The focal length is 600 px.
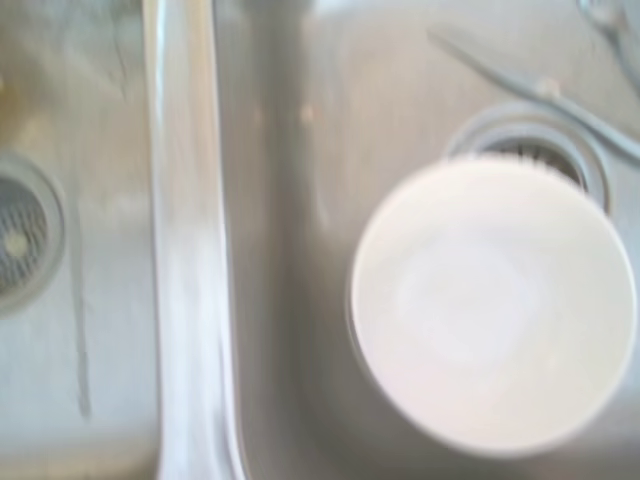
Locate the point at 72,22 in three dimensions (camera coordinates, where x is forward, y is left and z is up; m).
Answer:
(0.462, 0.195, 0.169)

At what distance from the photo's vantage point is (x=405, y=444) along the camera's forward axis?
429 mm

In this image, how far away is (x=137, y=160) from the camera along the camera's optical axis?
17.74 inches

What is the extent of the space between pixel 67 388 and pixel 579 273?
35.4cm

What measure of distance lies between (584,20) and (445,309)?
0.875ft

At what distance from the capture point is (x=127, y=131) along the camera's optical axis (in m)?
0.452

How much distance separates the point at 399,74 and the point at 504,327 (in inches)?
8.49

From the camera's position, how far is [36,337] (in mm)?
443

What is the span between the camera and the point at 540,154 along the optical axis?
0.447 metres

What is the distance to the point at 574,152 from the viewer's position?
445mm

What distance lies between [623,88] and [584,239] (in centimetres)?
18.3

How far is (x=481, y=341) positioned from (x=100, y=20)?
36.5 cm

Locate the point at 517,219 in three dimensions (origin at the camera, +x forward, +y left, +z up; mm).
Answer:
(331, -104, 13)

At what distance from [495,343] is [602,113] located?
0.718ft

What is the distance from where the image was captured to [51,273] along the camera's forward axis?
1.468ft

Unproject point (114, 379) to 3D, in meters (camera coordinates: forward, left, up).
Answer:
(0.437, 0.155, -0.099)

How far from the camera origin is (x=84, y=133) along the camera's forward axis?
454 mm

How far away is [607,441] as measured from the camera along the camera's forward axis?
1.351ft
